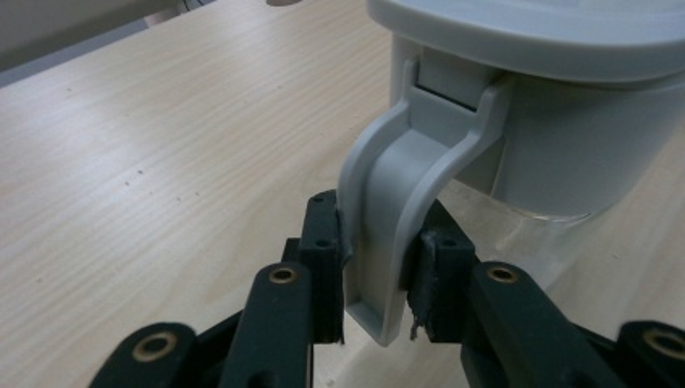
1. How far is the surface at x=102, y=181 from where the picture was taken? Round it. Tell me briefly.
22 cm from the camera.
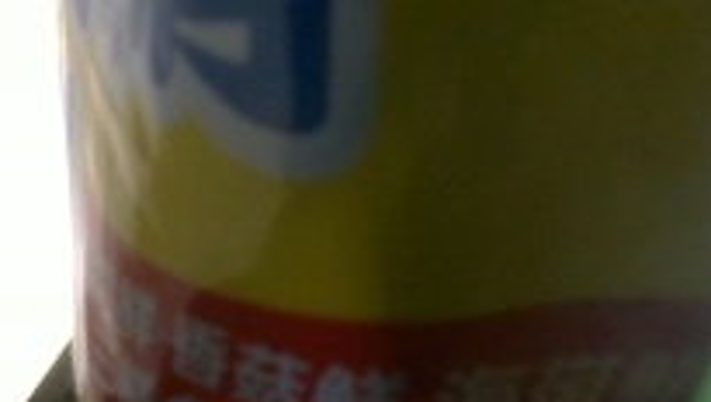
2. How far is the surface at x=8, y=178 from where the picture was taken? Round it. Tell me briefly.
25 cm from the camera.
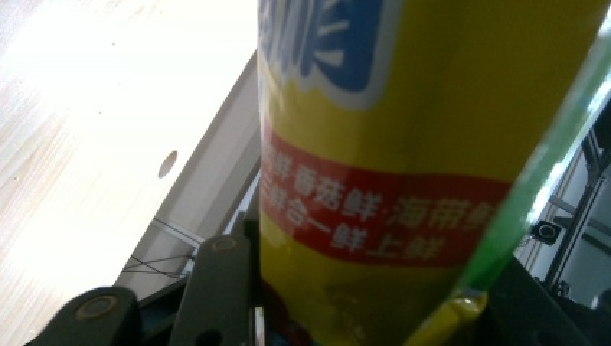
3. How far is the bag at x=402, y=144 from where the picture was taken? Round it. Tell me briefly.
5 cm from the camera.
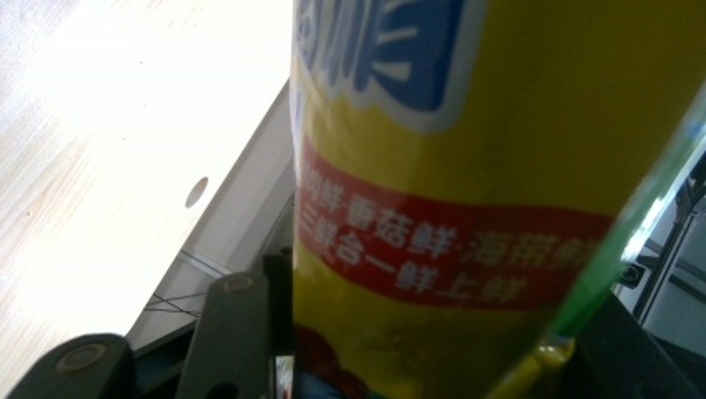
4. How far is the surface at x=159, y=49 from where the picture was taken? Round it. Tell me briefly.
25 cm from the camera.
